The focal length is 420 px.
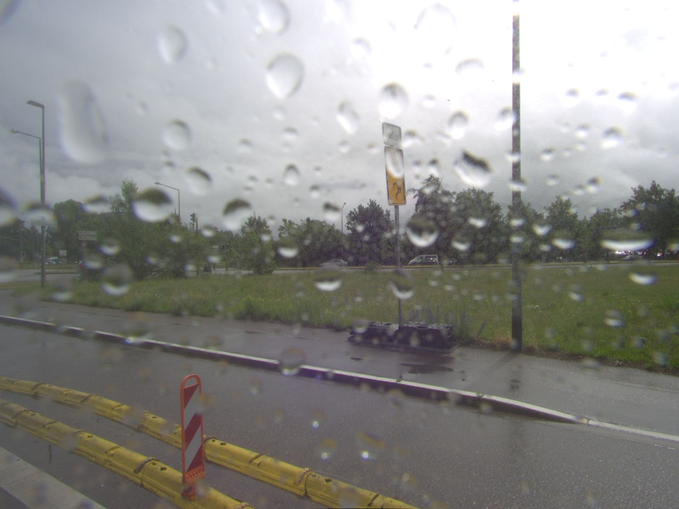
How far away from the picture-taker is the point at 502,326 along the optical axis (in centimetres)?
777

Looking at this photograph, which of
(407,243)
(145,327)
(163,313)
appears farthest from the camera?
(407,243)

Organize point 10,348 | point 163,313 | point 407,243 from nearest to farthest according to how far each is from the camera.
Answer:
point 10,348 < point 163,313 < point 407,243

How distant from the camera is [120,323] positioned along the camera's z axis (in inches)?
388

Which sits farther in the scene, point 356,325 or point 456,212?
point 456,212

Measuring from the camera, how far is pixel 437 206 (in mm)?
46040

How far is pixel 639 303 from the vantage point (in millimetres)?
11818

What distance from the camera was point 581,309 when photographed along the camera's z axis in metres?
10.3

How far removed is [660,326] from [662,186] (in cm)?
5504

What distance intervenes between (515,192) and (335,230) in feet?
232

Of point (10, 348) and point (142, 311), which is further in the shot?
point (142, 311)

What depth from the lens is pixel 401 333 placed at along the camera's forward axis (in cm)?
667

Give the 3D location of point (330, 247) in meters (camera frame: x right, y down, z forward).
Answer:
(-1.58, -1.16, 74.81)

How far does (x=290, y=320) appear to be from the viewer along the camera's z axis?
9.21 meters

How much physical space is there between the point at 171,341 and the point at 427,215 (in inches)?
1496

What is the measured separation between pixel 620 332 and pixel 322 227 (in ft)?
220

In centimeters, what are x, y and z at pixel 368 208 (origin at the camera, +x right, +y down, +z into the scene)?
(493, -744, 6935)

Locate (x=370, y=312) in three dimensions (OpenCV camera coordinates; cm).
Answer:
(75, 133, 986)

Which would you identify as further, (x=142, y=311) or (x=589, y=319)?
(x=142, y=311)

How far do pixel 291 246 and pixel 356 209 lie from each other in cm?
1263

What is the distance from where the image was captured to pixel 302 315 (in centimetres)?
893

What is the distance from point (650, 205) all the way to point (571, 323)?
55095 mm

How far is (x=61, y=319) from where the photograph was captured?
1071 cm
